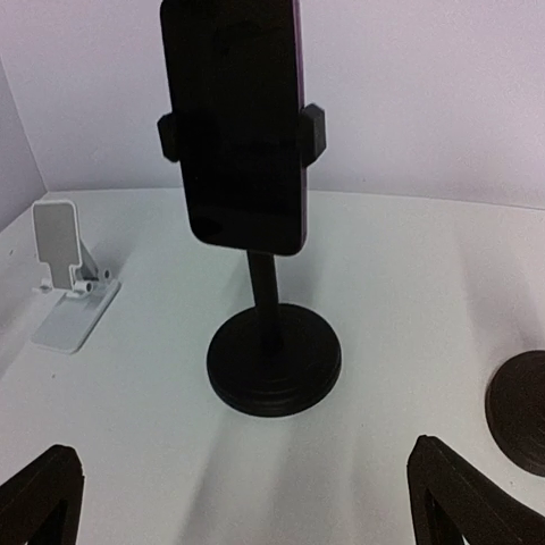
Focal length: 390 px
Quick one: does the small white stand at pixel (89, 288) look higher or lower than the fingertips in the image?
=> In the image, the small white stand at pixel (89, 288) appears higher than the fingertips.
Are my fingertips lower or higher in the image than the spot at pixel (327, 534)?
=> In the image, the fingertips appear higher than the spot at pixel (327, 534).
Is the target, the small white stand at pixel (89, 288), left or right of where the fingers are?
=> Left, no doubt.
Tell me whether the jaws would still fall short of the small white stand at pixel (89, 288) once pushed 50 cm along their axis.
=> no
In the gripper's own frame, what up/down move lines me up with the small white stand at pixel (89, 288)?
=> It's 9.4 cm down.
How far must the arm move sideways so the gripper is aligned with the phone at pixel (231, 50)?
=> It's 0.4 cm left.
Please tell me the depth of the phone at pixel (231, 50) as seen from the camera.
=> Its depth is about 15.9 cm.
